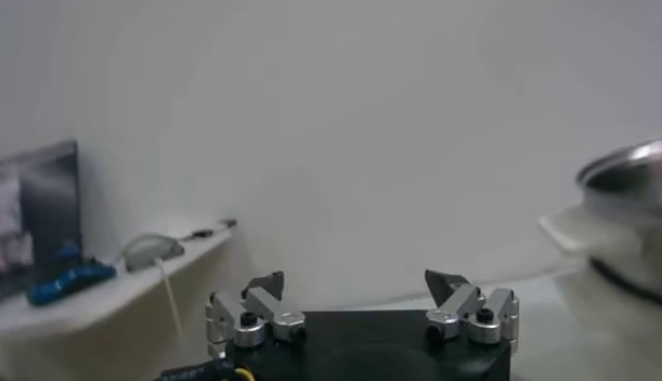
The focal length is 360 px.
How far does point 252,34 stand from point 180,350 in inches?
25.92

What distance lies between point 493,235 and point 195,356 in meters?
0.66

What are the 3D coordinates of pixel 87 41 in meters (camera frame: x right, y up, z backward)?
(-0.468, 0.285, -0.687)

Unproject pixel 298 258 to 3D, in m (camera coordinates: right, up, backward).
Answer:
(-0.062, -0.130, -0.686)

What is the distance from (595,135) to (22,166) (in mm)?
1027

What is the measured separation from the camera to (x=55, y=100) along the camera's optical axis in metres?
0.73

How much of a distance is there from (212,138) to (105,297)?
13.74 inches

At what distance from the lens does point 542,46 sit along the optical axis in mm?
544

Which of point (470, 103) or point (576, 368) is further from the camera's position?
point (470, 103)

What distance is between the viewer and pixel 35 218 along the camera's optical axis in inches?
26.64

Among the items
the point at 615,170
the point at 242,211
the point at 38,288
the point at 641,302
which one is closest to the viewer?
the point at 641,302

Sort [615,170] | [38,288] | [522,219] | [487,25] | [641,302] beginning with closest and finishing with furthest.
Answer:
[641,302] → [615,170] → [38,288] → [487,25] → [522,219]

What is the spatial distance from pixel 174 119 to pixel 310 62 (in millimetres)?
286

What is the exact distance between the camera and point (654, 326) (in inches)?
9.29

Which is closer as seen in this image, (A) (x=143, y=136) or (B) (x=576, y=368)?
(B) (x=576, y=368)

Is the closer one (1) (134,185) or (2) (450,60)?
(2) (450,60)

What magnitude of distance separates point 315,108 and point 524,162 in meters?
0.37

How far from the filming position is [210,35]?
64.2 centimetres

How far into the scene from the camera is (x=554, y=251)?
598 millimetres

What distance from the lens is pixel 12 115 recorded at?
0.75 m

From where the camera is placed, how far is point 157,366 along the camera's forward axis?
2.559 feet

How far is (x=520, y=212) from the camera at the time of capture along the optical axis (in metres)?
0.60

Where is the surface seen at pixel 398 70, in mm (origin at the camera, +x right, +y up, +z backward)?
(113, 200, -594)
